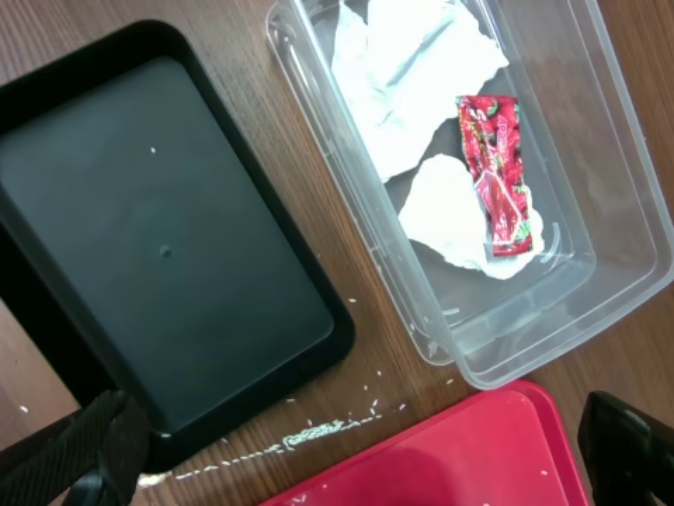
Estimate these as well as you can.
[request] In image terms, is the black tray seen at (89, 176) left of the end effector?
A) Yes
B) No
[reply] A
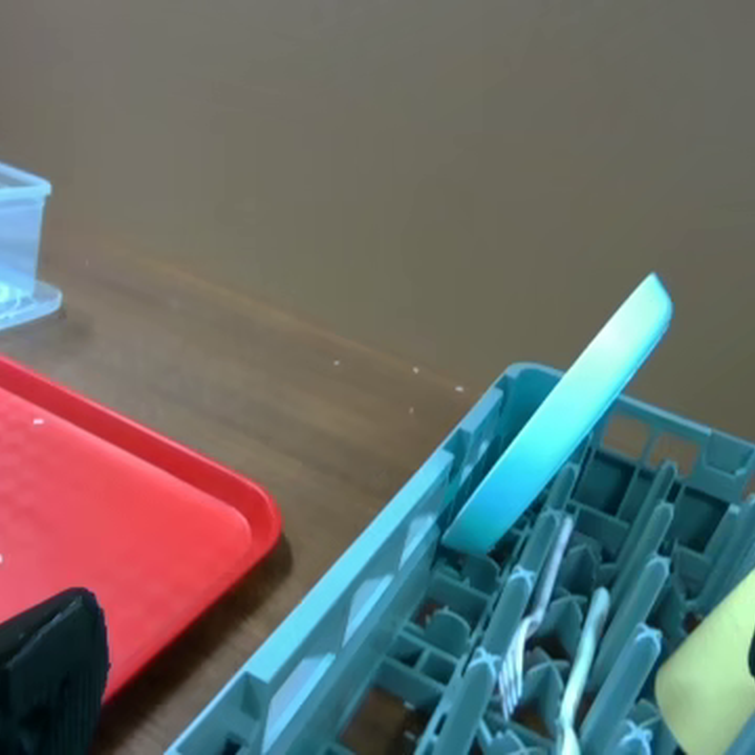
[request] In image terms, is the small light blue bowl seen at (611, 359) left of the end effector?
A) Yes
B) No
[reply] B
